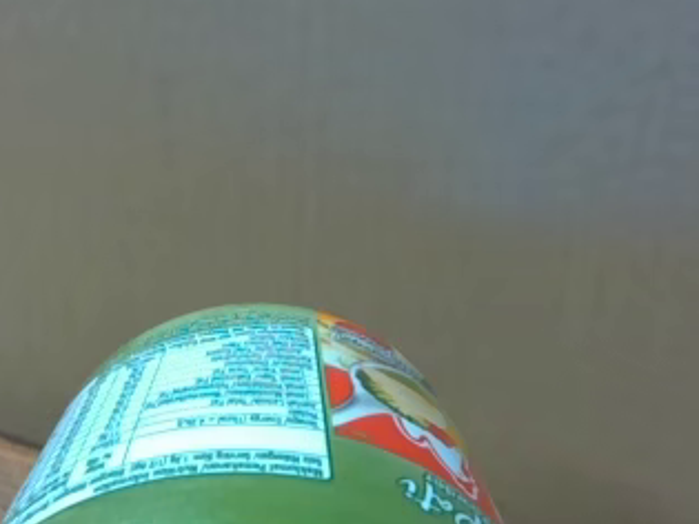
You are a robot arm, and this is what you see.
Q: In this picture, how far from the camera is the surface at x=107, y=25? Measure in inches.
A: 8.4
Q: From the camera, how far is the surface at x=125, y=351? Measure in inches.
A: 3.9
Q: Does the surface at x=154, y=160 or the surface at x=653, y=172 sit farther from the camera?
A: surface at x=154, y=160
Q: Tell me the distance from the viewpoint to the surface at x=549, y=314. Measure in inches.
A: 8.3
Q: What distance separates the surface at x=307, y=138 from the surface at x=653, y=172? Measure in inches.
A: 3.5
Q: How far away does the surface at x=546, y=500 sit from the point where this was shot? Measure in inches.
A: 9.5
